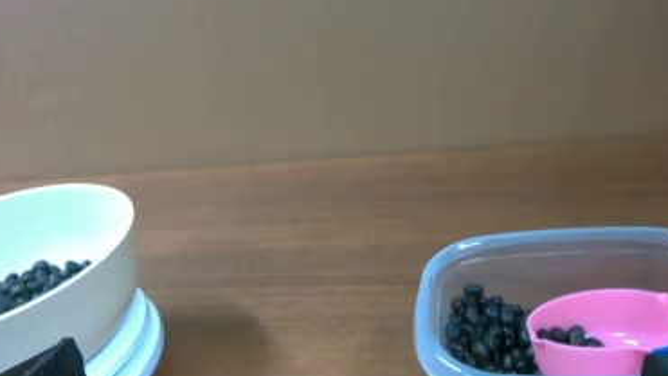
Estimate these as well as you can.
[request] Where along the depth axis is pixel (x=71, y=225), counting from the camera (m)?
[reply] 0.423
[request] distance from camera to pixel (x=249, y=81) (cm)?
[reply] 62.9
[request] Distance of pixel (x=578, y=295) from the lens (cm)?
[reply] 31.1
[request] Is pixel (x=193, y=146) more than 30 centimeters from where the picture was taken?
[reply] Yes.
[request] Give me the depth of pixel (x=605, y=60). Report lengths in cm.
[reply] 55.7
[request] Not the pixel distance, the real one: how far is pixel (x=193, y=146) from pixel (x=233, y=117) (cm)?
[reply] 6.3
